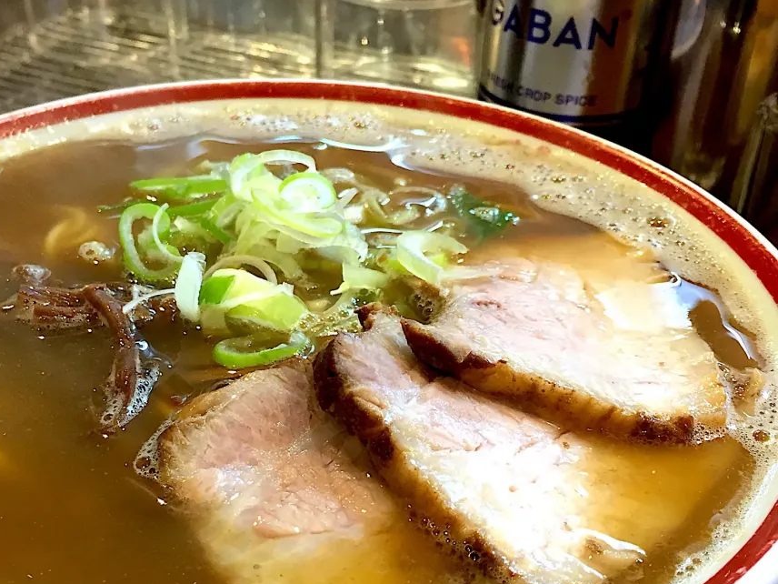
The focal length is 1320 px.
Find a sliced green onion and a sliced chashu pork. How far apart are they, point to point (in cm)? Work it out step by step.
Sliced green onion: at (257, 357), depth ≈ 29.5 cm
Sliced chashu pork: at (511, 470), depth ≈ 26.3 cm
Difference across the image ≈ 5.8 cm
Depth difference = 29.5 - 26.3 = 3.2 cm
Total distance = √(difference across the image² + depth difference²) = √(5.8² + 3.2²) = 6.6 cm
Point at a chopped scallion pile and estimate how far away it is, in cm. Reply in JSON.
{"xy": [289, 247], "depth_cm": 32.3}
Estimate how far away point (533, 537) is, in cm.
25.3
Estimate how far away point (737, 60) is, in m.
0.382
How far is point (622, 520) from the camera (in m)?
0.257
